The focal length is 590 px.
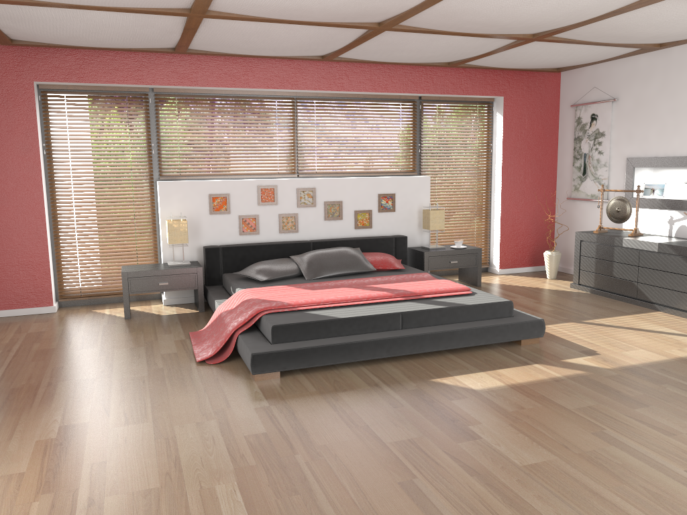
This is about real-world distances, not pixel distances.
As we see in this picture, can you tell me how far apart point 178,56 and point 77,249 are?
210 cm

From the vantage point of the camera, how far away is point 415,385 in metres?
3.60

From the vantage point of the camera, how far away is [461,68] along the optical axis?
6.68 metres

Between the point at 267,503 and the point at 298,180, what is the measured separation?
4.16m

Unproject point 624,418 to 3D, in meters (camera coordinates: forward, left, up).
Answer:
(3.09, -1.46, -0.84)

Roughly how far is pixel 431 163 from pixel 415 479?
490 centimetres

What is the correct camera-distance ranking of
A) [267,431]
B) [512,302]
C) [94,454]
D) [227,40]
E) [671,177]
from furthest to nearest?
1. [671,177]
2. [227,40]
3. [512,302]
4. [267,431]
5. [94,454]

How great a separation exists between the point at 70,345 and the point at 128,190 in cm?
187

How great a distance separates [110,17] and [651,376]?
4.28 metres

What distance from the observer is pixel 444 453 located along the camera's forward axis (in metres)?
2.74

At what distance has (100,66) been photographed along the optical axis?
214 inches

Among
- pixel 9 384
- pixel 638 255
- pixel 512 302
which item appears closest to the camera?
pixel 9 384

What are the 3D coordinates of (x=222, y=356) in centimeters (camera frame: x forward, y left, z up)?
(410, 84, -68)

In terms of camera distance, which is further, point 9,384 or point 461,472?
point 9,384

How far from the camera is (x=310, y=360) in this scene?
3.78m

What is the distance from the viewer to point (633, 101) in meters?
6.15

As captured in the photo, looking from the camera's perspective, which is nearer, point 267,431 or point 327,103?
point 267,431

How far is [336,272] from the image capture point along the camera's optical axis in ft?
17.9

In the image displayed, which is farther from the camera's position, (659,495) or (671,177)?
(671,177)

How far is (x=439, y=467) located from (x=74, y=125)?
15.7 feet

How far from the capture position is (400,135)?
22.1ft

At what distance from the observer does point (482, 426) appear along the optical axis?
3023 mm

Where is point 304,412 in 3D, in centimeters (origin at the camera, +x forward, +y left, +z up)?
(323, 21, -84)
